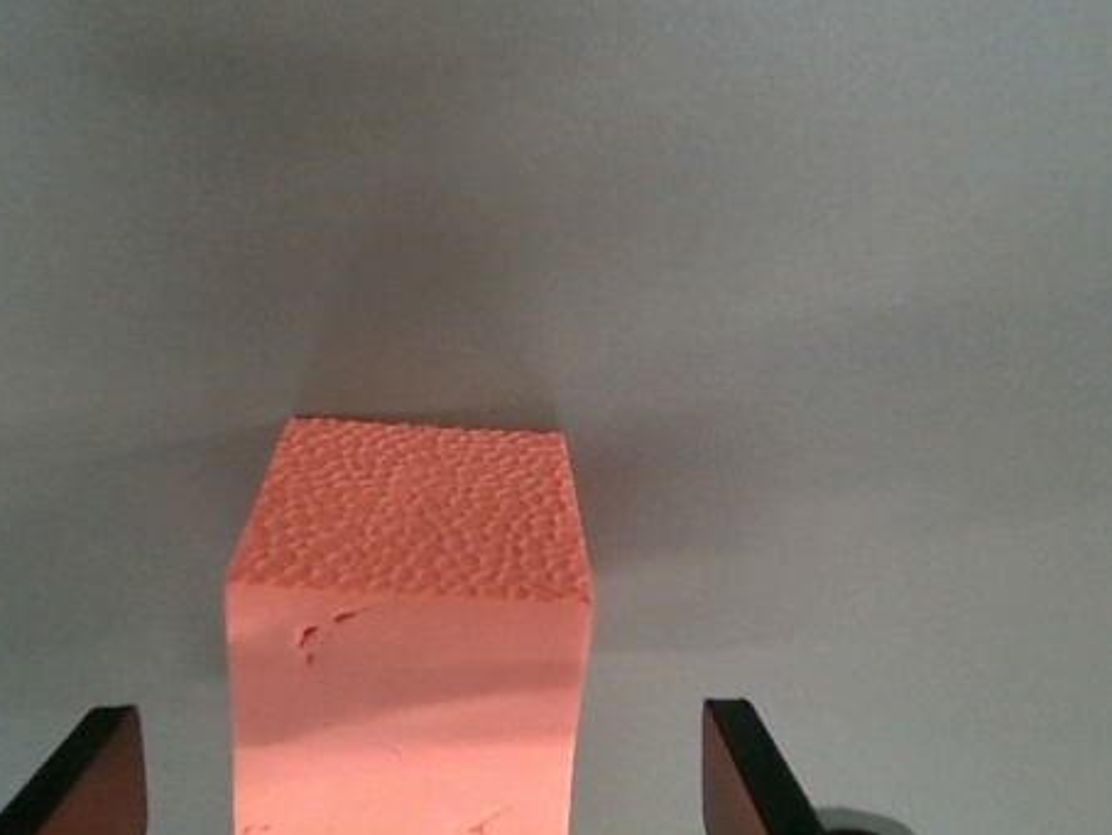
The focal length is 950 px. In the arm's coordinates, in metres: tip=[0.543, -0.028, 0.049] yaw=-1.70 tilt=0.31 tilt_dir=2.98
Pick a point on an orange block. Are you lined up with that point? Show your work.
Orange block: at (407, 596)
Spot straight below the gripper: (424, 716)
Error right in the picture ≈ -0.002 m
Error up in the picture ≈ 0.025 m
Picture right, in the arm's axes = (cos(yaw), sin(yaw)) = (cos(-1.70), sin(-1.70)) = (-0.129, -0.992)
Picture up, in the arm's axes = (-sin(yaw), cos(yaw)) = (0.992, -0.129)
Move = error right · picture right + error up · picture up = -0.002 · (-0.129, -0.992) + 0.025 · (0.992, -0.129) = (0.025, -0.001) m
New position = tip + move = (0.543, -0.028) + (0.025, -0.001) = (0.568, -0.029) m
Length of the move = √(0.025² + (-0.001)²) = 0.025 m
Lined up (within 0.02 m)? 0.025 ≥ 0.02, so no
